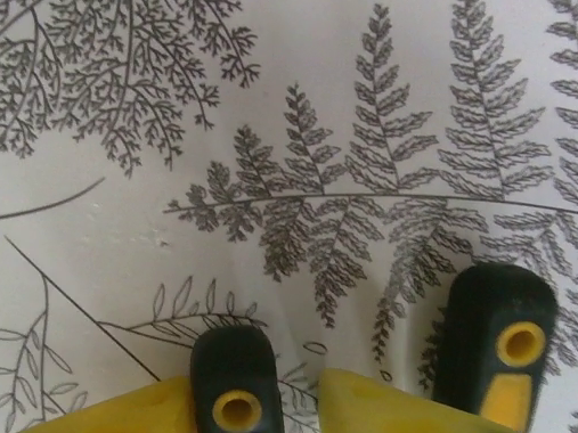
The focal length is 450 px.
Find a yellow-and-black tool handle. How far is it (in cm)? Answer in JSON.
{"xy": [237, 395], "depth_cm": 7.7}
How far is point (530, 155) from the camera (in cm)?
8.7
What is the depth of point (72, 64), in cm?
8.1
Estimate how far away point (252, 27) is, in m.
0.08
